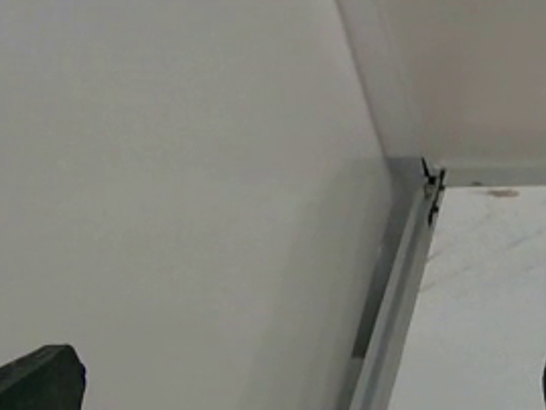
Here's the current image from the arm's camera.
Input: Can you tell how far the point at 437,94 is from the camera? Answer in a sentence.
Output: Relative to the camera, the point at 437,94 sits at a depth of 753 millimeters.
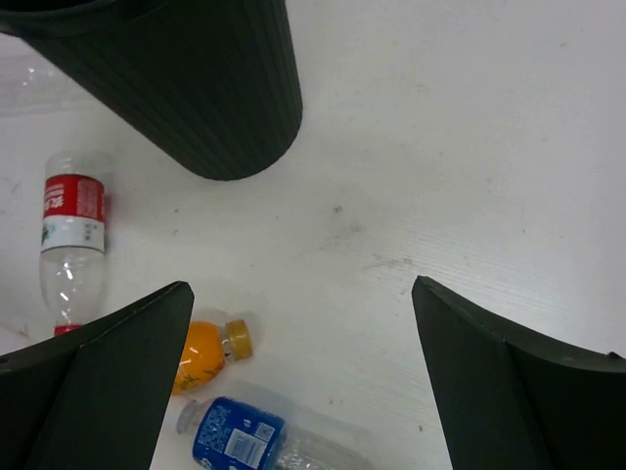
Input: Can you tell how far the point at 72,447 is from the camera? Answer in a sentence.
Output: Relative to the camera, the point at 72,447 sits at a depth of 77 millimeters.
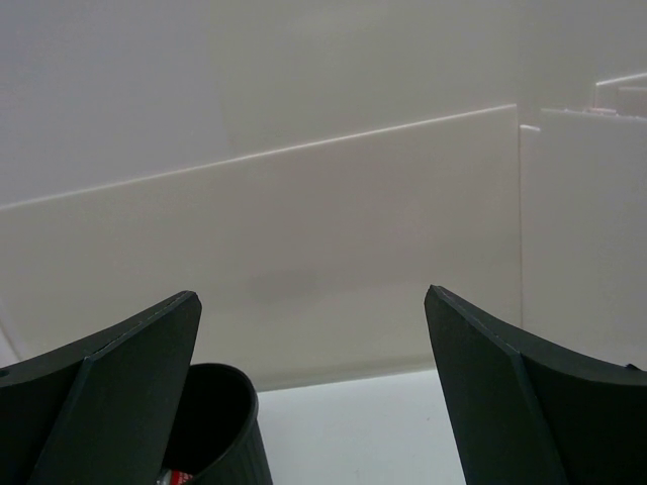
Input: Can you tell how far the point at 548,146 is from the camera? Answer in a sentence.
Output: Relative to the camera, the point at 548,146 sits at a depth of 649 millimeters.
